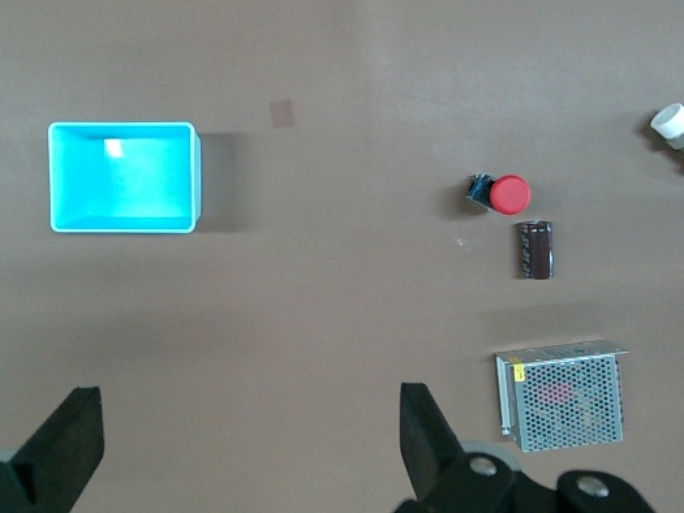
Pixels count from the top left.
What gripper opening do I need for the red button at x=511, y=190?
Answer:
Probably around 3.9 centimetres.
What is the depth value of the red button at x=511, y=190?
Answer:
Looks like 47.8 centimetres.
